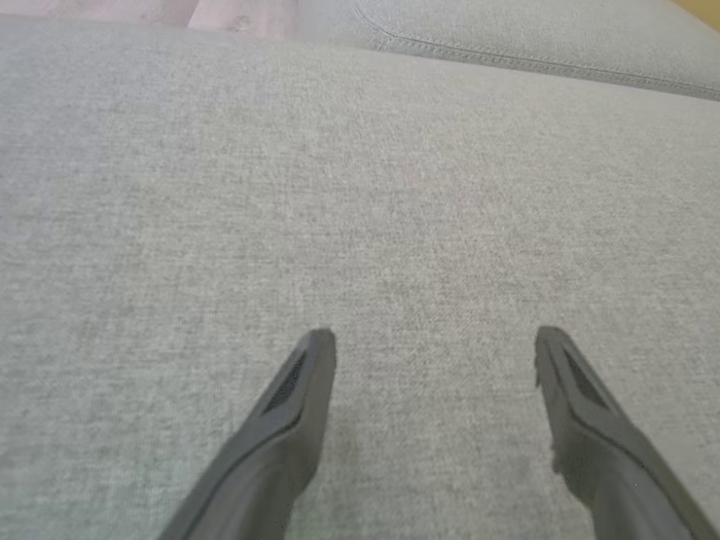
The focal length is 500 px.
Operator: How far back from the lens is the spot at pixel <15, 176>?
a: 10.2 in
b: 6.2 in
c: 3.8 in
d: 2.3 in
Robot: b: 6.2 in
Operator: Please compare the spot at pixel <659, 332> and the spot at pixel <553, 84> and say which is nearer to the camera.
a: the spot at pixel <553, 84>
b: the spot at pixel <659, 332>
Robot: b: the spot at pixel <659, 332>
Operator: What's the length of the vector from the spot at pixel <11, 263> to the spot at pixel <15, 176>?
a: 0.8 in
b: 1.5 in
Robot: b: 1.5 in
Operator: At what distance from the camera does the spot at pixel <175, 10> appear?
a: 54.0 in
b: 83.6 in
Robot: a: 54.0 in
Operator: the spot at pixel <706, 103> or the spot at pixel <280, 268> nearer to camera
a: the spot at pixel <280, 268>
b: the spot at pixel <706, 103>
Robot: a: the spot at pixel <280, 268>
